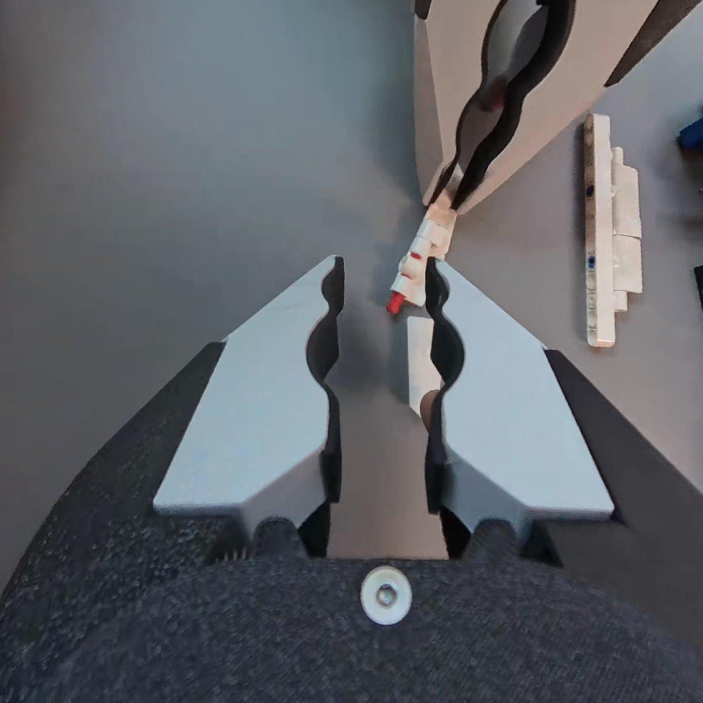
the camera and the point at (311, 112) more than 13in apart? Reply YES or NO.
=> NO
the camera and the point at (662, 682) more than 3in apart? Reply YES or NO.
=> NO
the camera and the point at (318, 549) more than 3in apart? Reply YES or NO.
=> YES
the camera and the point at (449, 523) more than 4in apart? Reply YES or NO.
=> YES
